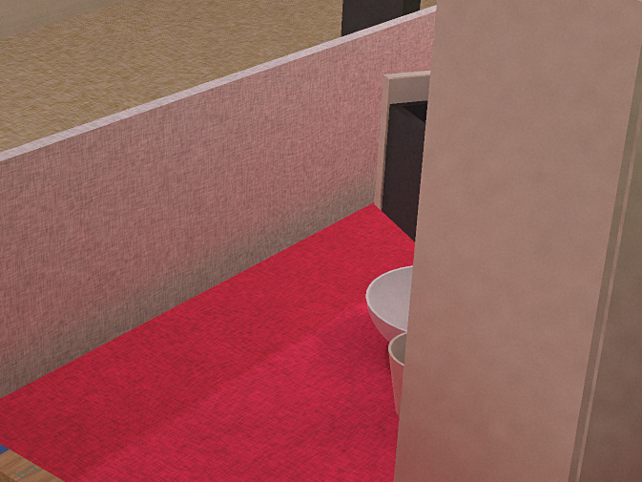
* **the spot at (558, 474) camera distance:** 82.7 cm
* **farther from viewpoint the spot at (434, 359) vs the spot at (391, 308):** the spot at (391, 308)
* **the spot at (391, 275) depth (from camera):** 150.0 cm
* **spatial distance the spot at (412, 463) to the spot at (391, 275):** 47.5 cm
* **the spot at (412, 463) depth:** 105.0 cm
